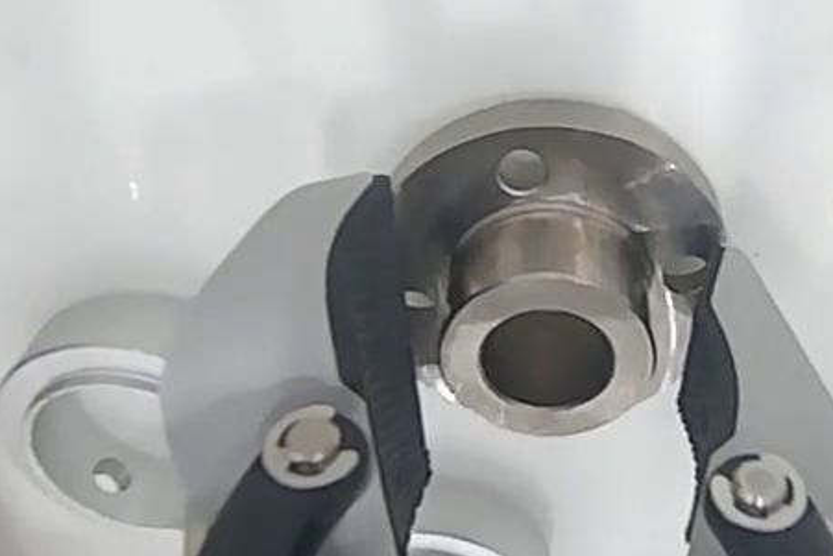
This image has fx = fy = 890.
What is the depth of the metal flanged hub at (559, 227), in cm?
12.4
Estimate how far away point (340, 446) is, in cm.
8.8
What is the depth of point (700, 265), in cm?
12.9
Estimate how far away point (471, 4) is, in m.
0.117
